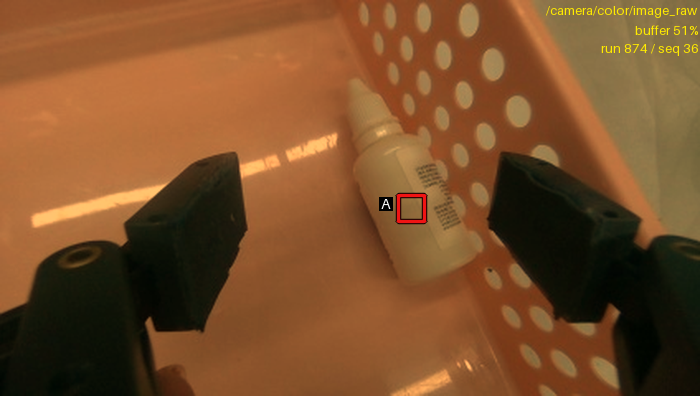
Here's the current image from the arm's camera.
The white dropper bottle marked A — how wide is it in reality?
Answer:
2.9 cm.
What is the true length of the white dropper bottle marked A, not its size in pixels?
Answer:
8.3 cm.
